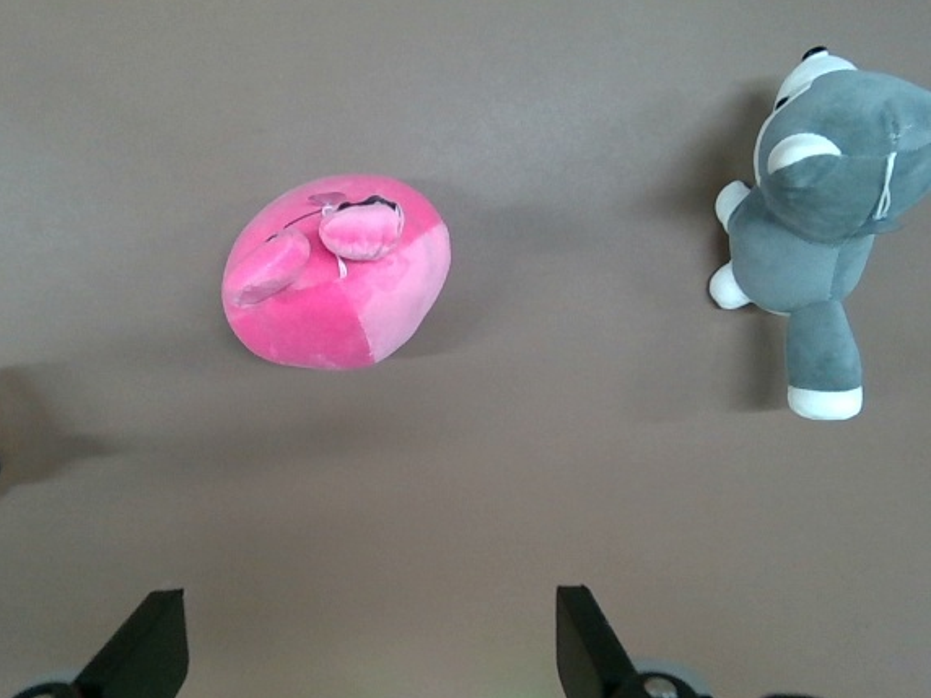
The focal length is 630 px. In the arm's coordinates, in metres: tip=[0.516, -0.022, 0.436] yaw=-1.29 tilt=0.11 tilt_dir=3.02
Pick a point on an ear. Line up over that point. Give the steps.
Ear: at (270, 269)
Going straight down, the gripper lands at: (418, 332)
Error right in the picture ≈ -0.085 m
Error up in the picture ≈ 0.071 m
Picture right, in the arm's axes = (cos(yaw), sin(yaw)) = (cos(-1.29), sin(-1.29)) = (0.277, -0.961)
Picture up, in the arm's axes = (-sin(yaw), cos(yaw)) = (0.961, 0.277)
Move = error right × picture right + error up × picture up = -0.085 × (0.277, -0.961) + 0.071 × (0.961, 0.277) = (0.045, 0.101) m
Target = tip + move = (0.516, -0.022) + (0.045, 0.101) = (0.561, 0.079) m
Distance to move = √(0.045² + 0.101²) = 0.111 m
Already lined up (within 0.02 m)? 0.111 ≥ 0.02, so no
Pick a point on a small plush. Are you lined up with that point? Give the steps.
Small plush: at (842, 155)
Going straight down, the gripper lands at: (418, 332)
Error right in the picture ≈ 0.275 m
Error up in the picture ≈ 0.139 m
Picture right, in the arm's axes = (cos(yaw), sin(yaw)) = (cos(-1.29), sin(-1.29)) = (0.277, -0.961)
Picture up, in the arm's axes = (-sin(yaw), cos(yaw)) = (0.961, 0.277)
Move = error right × picture right + error up × picture up = 0.275 × (0.277, -0.961) + 0.139 × (0.961, 0.277) = (0.210, -0.226) m
Target = tip + move = (0.516, -0.022) + (0.210, -0.226) = (0.726, -0.248) m
Distance to move = √(0.210² + (-0.226)²) = 0.309 m
Lined up (within 0.02 m)? 0.309 ≥ 0.02, so no
